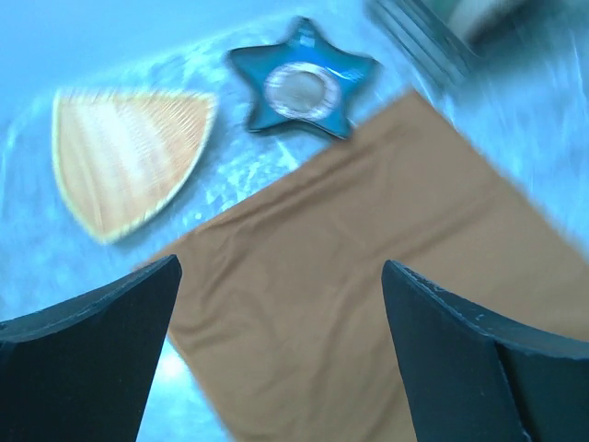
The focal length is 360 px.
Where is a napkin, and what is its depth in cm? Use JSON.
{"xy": [368, 276], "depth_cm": 44.8}
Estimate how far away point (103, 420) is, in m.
0.09
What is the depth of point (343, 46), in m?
0.58
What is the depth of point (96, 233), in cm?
41.6
